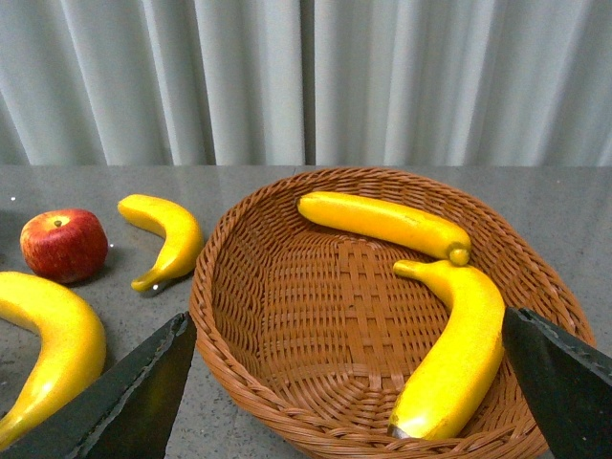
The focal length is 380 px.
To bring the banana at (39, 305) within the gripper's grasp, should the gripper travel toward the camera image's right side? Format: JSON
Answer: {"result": "no"}
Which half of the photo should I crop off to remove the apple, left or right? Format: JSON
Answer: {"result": "left"}
